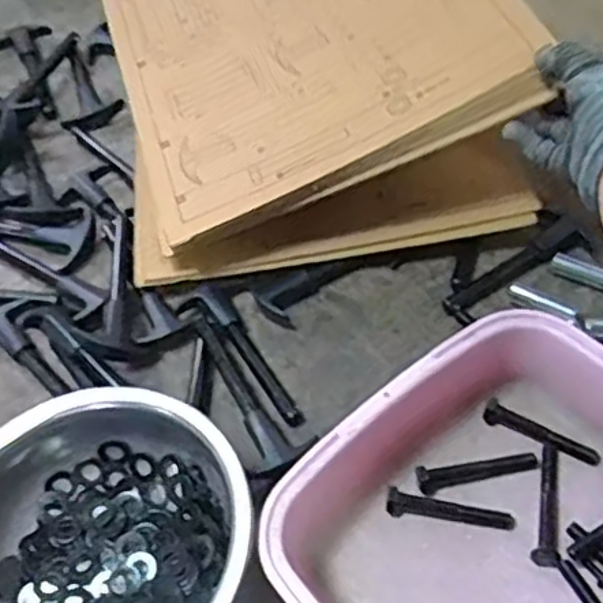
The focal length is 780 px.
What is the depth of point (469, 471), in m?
0.474
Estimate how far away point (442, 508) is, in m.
0.458
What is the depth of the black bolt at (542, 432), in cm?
49.1
